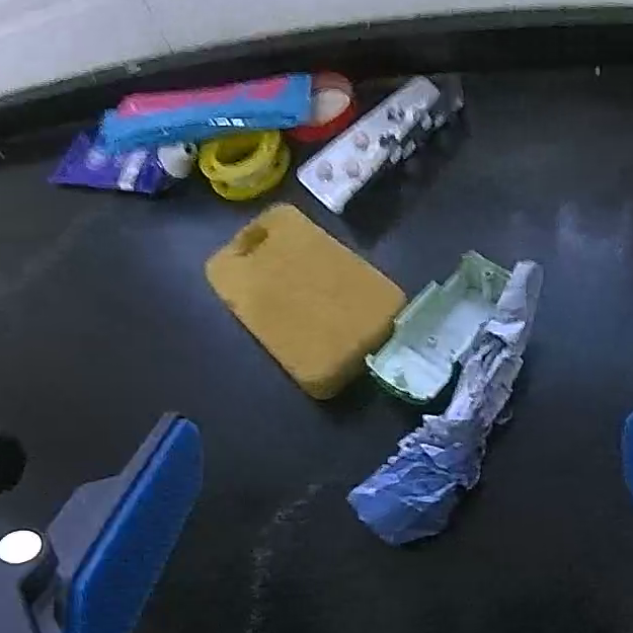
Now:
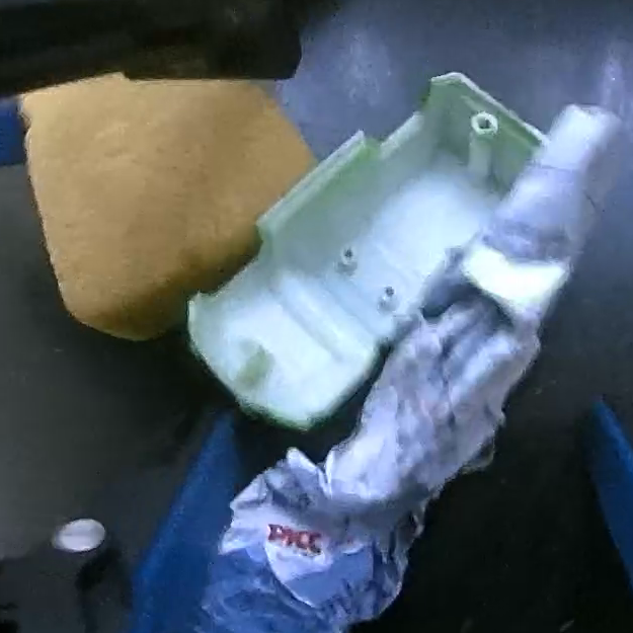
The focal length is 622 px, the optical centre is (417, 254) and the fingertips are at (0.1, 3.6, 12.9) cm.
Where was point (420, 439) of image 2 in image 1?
[478, 395]
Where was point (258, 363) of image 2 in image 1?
[402, 376]
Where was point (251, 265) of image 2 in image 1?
[391, 341]
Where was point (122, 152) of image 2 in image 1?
[306, 302]
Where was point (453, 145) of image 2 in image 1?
[474, 285]
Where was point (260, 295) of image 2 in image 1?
[397, 355]
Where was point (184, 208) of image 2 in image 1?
[349, 322]
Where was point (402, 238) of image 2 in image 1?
[455, 329]
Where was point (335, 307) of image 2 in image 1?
[429, 361]
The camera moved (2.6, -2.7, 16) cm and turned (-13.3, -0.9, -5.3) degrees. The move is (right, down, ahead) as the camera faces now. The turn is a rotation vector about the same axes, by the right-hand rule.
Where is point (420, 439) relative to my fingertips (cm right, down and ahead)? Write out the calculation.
In image 1: (478, 395)
Lens distortion: small
Without the rotation = (478, 395) rotated by (13.3, 0.9, 5.3) degrees = (480, 254)
Disparity in y = 254 − 439 = -185 px
Pixels from centre = 254 − 254 = 0 px
Depth = (focal length × move down − pixels from centre × move ahead) / disparity = (622 × (-2.7) − 0 × 16) / (-185) = (-1679.4 − 0) / (-185) = -1679.4 / (-185) = 9.1 cm
Right of the camera = (x − centre x) × depth / focal length = (420 − 417) × 9.1 / 622 = 0.0 cm
Down from the camera = (y − centre y) × depth / focal length = (439 − 254) × 9.1 / 622 = 2.7 cm
From the fingertips = (right, down, depth) − fingertips = (0.0, 2.7, 9.1) − (0.1, 3.6, 12.9) = (-0.1, -0.9, -3.8) cm
Would the fingertips close on that exact spot? no
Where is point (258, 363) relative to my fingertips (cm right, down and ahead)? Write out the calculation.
In image 1: (402, 376)
Lens distortion: small
Without the rotation = (402, 376) rotated by (13.3, 0.9, 5.3) degrees = (408, 229)
Disparity in x = 408 − 258 = 150 px
Pixels from centre = 408 − 417 = -9 px
Depth = (focal length × move right − pixels from centre × move ahead) / disparity = (622 × 2.6 − (-9) × 16) / 150 = (1617.2 − (-144)) / 150 = 1761.2 / 150 = 11.7 cm
Right of the camera = (x − centre x) × depth / focal length = (258 − 417) × 11.7 / 622 = -3.0 cm
Down from the camera = (y − centre y) × depth / focal length = (363 − 254) × 11.7 / 622 = 2.1 cm
From the fingertips = (right, down, depth) − fingertips = (-3.0, 2.1, 11.7) − (0.1, 3.6, 12.9) = (-3.1, -1.5, -1.2) cm
Would the fingertips close on that exact spot? maybe
